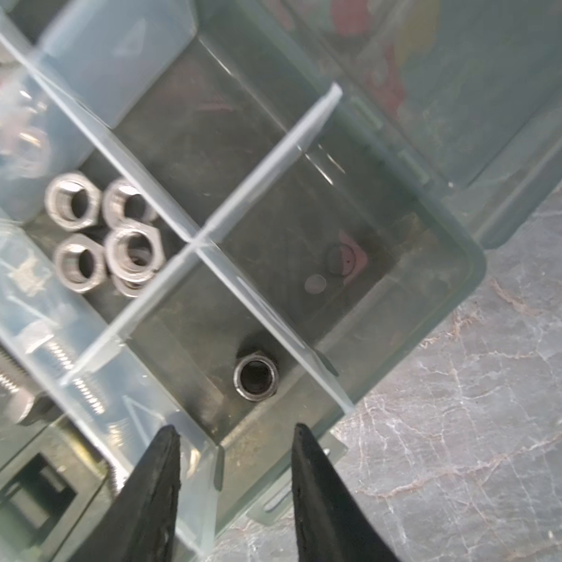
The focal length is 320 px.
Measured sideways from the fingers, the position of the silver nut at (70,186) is 7.4 cm to the left.
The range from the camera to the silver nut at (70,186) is 14.5 cm.
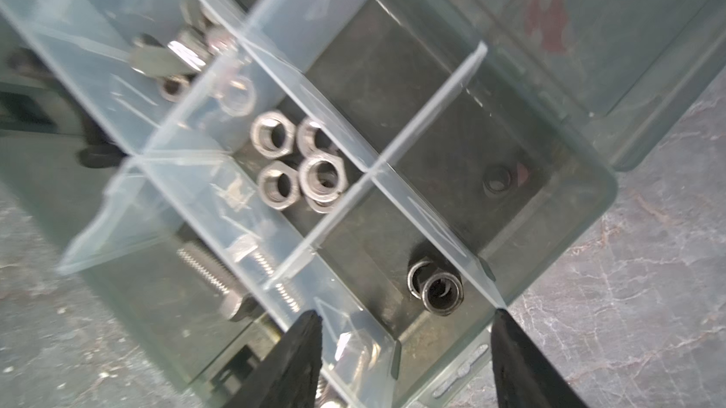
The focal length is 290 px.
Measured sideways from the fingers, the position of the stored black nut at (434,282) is 1.6 cm to the right.
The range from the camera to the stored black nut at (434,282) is 15.2 cm.
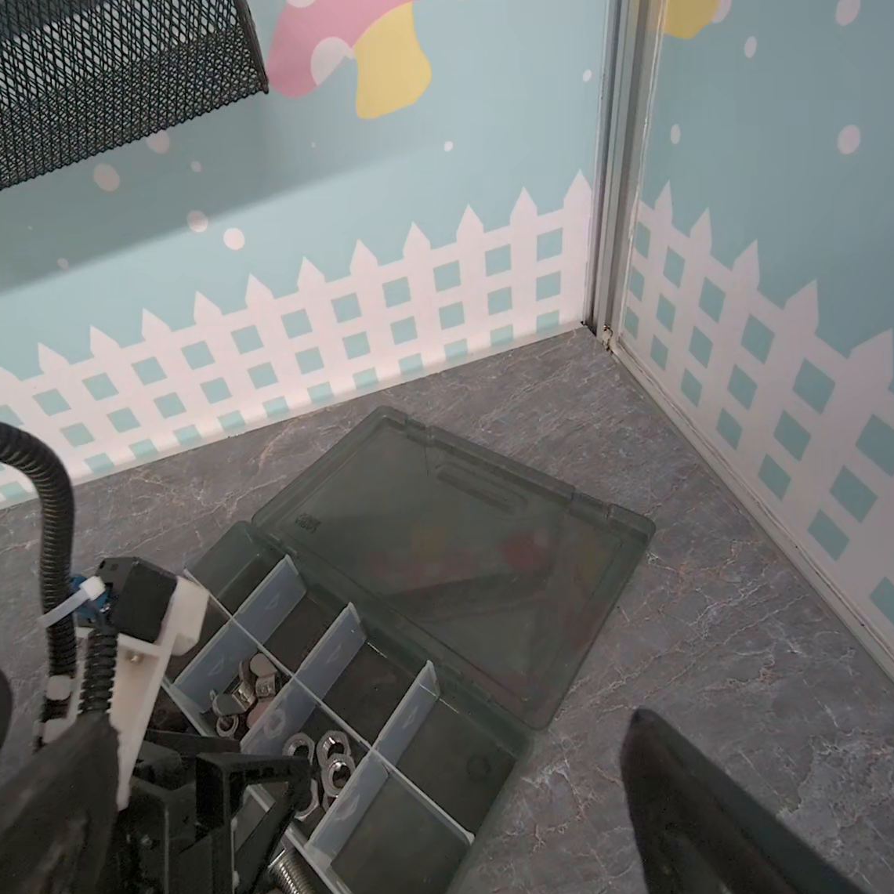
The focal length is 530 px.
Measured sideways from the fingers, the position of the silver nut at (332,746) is 2.4 cm to the left.
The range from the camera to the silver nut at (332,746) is 38.3 cm.
